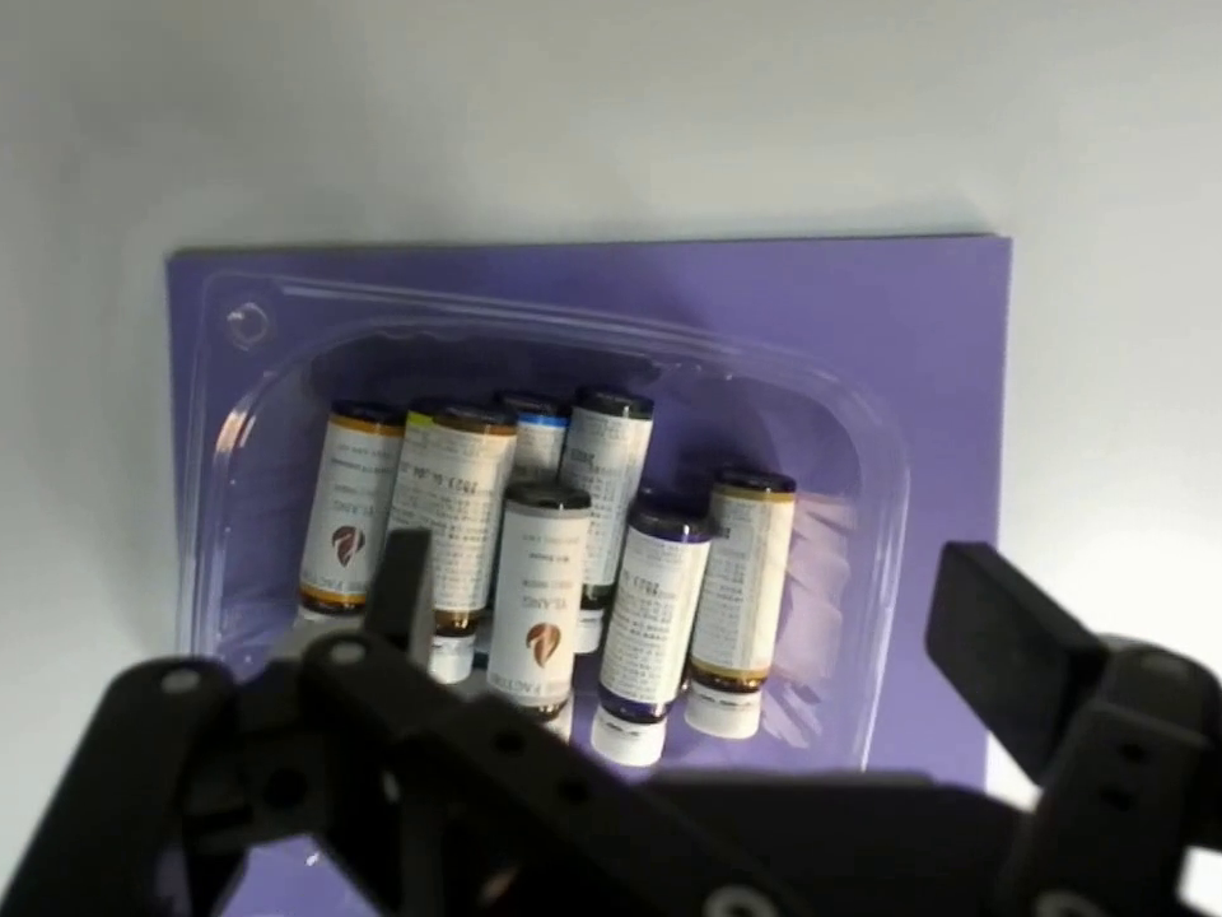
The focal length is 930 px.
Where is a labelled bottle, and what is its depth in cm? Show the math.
Position in the image: (539, 597)
Edges: (494, 598), (579, 606)
Span in pixels = √((579 − 494)² + (606 − 598)²) = 85 px
Physical span ≈ 2.4 cm
Depth = focal length × physical span / span in pixels = 930 × 2.4 / 85 = 26.3 cm
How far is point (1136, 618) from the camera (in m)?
0.281
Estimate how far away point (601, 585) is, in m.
0.276
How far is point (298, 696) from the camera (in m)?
0.112
